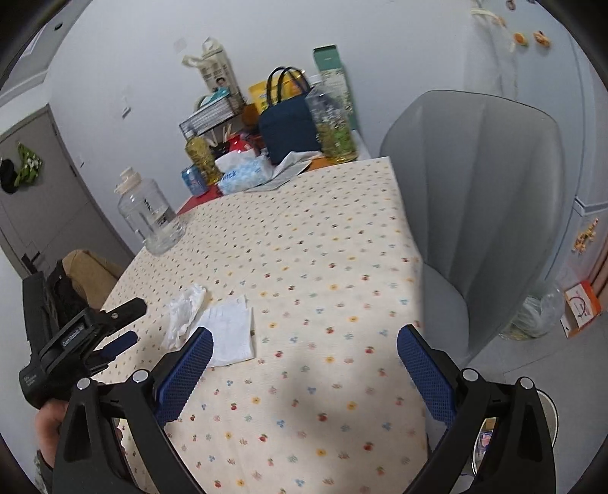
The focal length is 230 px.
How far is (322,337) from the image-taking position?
22.0 centimetres

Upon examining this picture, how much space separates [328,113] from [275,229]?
30.6cm

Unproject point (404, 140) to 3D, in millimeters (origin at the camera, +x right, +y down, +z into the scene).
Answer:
(242, -291, 470)

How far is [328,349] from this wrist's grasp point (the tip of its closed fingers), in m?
0.094

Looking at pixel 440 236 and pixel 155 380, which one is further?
pixel 440 236

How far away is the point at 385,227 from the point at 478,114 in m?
0.354

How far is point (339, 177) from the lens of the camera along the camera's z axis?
1.516 ft

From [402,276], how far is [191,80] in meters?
1.103

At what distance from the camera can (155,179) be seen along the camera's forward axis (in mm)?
1085

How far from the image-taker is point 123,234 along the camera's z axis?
143.6cm

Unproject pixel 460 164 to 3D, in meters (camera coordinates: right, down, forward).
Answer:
(0.337, -0.208, 0.388)

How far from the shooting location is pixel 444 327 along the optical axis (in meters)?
0.448

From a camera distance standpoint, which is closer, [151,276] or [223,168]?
[151,276]

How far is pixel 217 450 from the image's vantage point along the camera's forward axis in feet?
0.507

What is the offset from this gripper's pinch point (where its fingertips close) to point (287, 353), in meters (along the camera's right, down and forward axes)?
(-0.017, 0.055, 0.089)

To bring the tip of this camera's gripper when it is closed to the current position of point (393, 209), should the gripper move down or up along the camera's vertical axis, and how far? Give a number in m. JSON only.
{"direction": "up", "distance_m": 0.117}

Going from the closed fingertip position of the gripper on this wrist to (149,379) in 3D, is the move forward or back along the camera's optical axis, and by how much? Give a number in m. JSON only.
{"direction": "back", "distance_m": 0.068}

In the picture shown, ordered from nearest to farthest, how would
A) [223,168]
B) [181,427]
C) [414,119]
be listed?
[181,427], [414,119], [223,168]

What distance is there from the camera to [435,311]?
0.485 metres

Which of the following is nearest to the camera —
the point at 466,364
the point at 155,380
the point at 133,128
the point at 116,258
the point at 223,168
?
the point at 155,380

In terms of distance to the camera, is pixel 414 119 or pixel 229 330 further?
pixel 414 119

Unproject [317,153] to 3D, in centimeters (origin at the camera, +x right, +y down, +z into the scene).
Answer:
(3.8, -29.4, 59.3)

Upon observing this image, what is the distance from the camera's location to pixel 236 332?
25.2cm

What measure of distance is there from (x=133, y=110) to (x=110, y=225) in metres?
1.025

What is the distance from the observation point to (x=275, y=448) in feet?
0.489

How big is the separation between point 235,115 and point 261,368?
0.873m

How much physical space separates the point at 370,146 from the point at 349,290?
2.759ft
